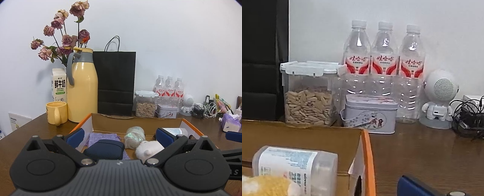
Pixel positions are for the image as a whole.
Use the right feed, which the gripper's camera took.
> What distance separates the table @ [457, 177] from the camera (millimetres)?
roughly 395 millimetres
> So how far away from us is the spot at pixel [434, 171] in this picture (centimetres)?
roughly 41.1 centimetres
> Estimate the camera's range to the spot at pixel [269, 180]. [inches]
roughly 8.9 inches
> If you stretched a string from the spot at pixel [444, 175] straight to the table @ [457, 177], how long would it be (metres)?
roughly 0.021 metres
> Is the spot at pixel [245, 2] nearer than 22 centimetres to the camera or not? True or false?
false
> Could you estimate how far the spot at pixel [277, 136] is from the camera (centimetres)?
roughly 35.1 centimetres
